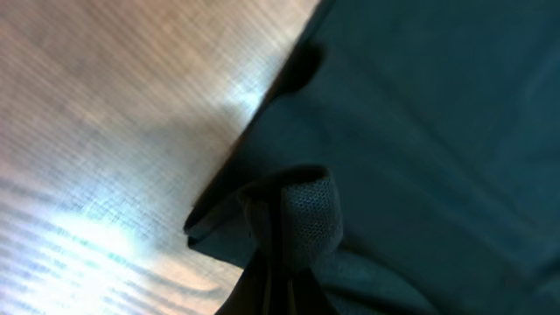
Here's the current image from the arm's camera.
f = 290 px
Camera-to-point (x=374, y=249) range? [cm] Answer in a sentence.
The picture puts point (x=374, y=249) at a depth of 19.8 centimetres.
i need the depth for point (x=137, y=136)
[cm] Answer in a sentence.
In camera coordinates, point (x=137, y=136) has a depth of 13.8 centimetres.
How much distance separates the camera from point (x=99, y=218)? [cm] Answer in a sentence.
Point (x=99, y=218) is at a depth of 14.3 centimetres.
